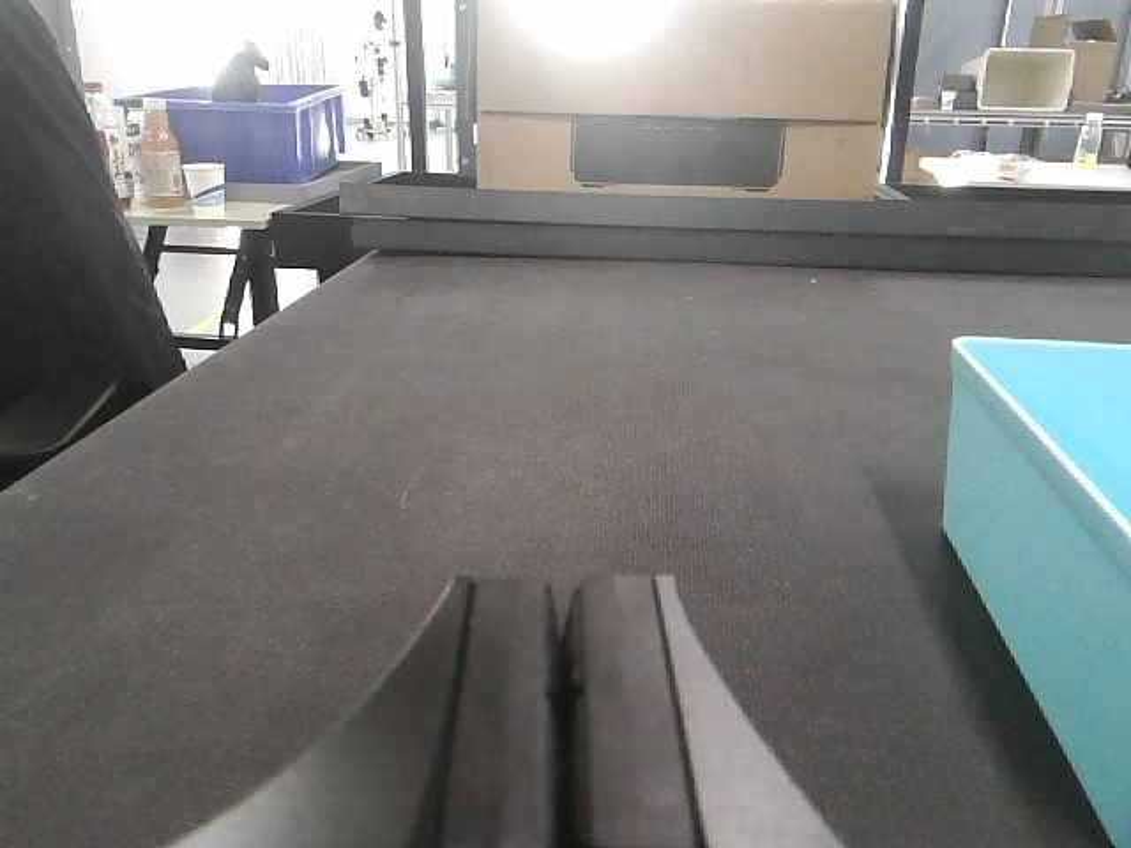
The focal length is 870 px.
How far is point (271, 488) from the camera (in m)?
0.489
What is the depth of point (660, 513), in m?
0.468
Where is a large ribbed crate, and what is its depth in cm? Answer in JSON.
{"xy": [1038, 460], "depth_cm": 32.5}
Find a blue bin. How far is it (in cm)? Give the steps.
Location: (288, 136)
Opposite edges: (241, 103), (241, 181)
Size in the image = 181 - 103 = 78 px
Physical size ~ 13.5 cm
Depth = focal length * physical size / size in the image = 870 * 13.5 / 78 = 150.6 cm
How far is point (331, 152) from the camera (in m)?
1.849
